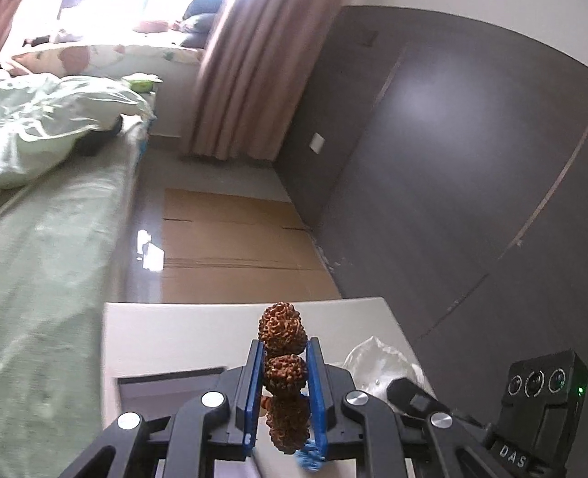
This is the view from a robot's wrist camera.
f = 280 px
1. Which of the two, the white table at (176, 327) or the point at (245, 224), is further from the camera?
That would be the point at (245, 224).
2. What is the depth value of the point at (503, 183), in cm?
That's 56 centimetres.
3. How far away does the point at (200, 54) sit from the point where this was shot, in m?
About 1.22 metres from the camera.
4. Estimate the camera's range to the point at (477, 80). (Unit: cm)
The depth is 60 centimetres.
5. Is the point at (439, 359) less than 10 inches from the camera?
No
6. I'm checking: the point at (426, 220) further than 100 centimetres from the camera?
No
